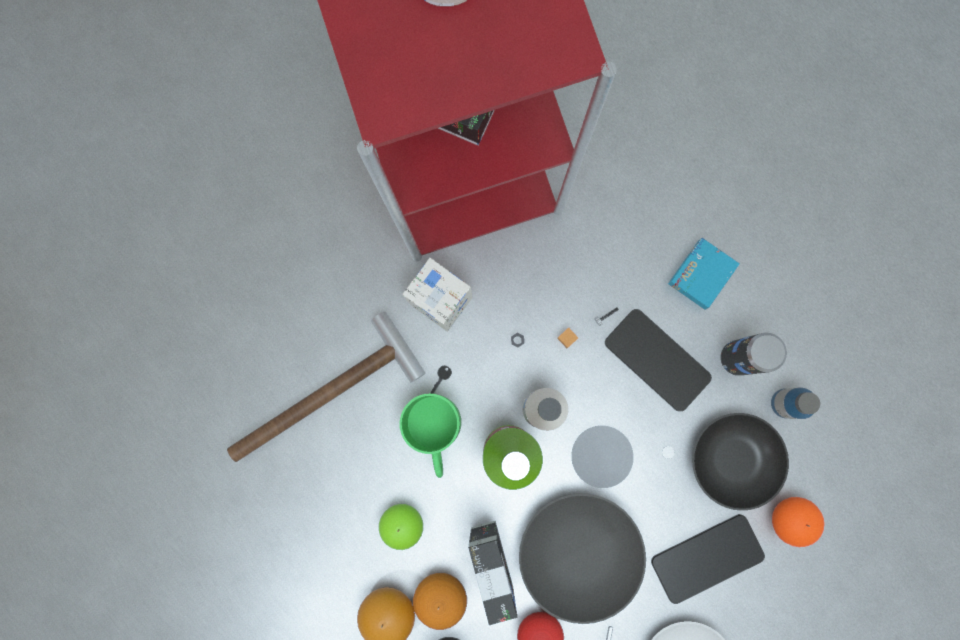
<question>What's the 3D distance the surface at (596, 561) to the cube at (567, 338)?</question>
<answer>Approx. 32.6 cm</answer>
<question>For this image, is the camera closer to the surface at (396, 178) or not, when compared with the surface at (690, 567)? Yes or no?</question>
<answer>Yes</answer>
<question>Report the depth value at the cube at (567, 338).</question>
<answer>Approx. 120.4 cm</answer>
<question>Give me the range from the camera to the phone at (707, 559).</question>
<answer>Approx. 118.2 cm</answer>
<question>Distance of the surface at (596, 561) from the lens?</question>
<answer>Approx. 118.7 cm</answer>
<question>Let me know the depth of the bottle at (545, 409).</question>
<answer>Approx. 104.7 cm</answer>
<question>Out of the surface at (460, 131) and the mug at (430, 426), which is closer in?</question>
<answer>The surface at (460, 131)</answer>
